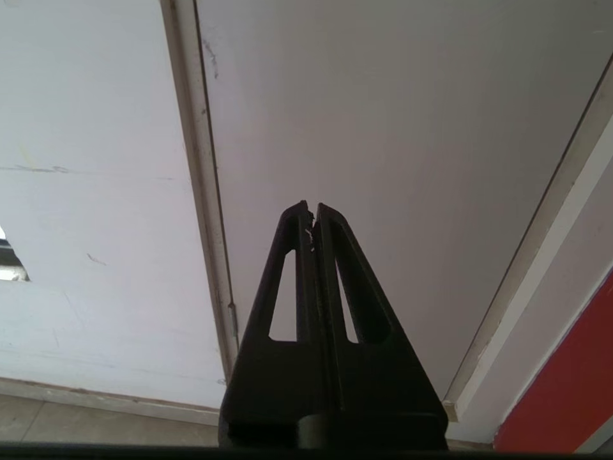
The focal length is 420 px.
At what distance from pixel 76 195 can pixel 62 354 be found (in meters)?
0.540

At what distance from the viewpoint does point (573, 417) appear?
70.7 centimetres

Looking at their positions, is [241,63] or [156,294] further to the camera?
[156,294]

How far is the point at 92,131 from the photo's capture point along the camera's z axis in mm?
595

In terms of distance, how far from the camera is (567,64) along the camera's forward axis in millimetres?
526

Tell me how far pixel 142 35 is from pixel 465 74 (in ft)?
1.351

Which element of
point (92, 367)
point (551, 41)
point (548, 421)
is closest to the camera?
point (551, 41)

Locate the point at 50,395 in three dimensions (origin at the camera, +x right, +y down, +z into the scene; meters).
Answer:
(-0.722, 0.468, 1.105)

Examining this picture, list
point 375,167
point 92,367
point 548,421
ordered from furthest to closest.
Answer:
point 92,367 → point 548,421 → point 375,167

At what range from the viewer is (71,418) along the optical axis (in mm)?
1099

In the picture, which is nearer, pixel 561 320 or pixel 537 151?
pixel 537 151

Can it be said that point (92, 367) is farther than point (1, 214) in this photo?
Yes

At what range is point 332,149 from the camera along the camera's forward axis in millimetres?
622

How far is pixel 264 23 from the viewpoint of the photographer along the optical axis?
52.1 cm

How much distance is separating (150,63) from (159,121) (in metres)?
0.079

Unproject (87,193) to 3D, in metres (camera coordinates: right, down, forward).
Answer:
(-0.366, -0.062, 0.666)

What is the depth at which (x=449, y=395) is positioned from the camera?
98.6cm

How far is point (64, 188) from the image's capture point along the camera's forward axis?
0.662 m

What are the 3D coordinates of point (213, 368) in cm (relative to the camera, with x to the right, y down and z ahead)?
(-22.1, 32.7, 96.1)

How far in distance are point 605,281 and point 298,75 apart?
56.0 centimetres

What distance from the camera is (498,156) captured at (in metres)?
0.608

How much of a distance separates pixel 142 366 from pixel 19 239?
42.1 centimetres

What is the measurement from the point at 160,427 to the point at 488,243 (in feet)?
3.135
